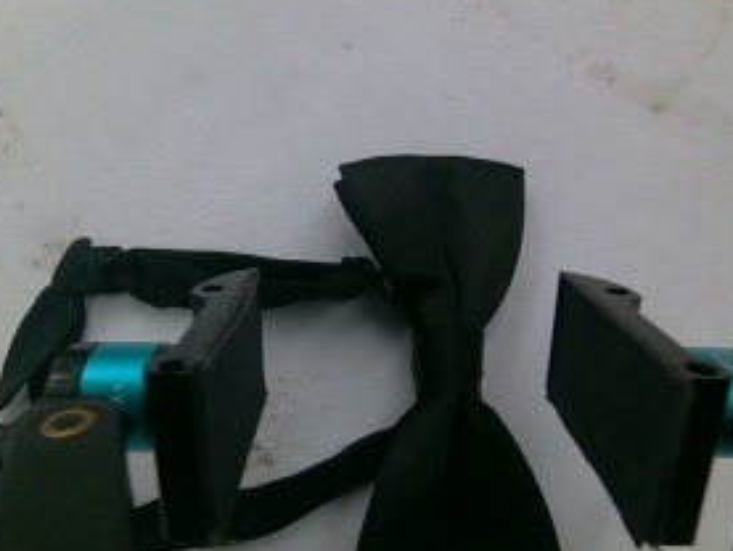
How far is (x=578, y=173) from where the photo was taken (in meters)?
0.157

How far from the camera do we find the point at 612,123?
0.162 m

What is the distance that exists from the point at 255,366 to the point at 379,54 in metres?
0.116

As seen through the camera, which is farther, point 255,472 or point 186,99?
point 186,99

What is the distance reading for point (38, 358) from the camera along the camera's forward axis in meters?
0.132

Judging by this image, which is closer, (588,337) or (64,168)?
(588,337)

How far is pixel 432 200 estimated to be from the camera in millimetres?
126

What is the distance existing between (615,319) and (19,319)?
5.91 inches

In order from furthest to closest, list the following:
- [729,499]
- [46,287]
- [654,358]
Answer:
[46,287] → [729,499] → [654,358]

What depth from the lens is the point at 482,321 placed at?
4.59 inches

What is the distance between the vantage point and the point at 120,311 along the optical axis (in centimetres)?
15.2

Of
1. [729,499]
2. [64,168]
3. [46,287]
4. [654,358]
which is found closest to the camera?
[654,358]

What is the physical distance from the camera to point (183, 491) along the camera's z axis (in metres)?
0.071

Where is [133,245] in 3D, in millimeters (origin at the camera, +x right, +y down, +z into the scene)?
(-66, -9, 160)

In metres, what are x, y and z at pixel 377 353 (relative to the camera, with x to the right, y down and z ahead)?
(0.003, 0.020, 0.145)

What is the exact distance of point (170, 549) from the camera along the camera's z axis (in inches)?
5.05

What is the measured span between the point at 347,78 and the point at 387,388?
0.092 meters

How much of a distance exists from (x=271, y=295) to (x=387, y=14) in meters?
0.098

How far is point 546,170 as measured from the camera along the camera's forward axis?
158 mm

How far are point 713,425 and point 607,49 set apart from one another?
0.435ft

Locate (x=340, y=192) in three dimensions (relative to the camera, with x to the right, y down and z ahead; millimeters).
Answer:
(-6, -19, 129)

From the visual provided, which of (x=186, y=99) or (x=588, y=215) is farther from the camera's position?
(x=186, y=99)

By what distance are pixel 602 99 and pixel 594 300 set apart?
0.095 m
